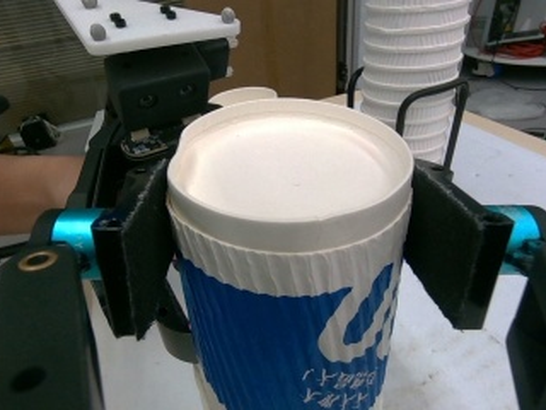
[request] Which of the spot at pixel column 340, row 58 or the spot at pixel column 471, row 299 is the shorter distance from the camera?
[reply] the spot at pixel column 471, row 299
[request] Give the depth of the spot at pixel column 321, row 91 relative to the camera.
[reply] 79.5 in
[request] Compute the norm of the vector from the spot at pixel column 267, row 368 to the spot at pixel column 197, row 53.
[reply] 5.3 in
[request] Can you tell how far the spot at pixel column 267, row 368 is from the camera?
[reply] 3.4 in
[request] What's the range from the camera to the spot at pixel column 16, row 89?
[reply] 87.2 in
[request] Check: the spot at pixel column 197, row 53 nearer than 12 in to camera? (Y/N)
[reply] Y
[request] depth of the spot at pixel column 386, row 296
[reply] 3.6 in
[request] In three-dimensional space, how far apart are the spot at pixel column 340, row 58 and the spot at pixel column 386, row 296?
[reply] 80.9 in
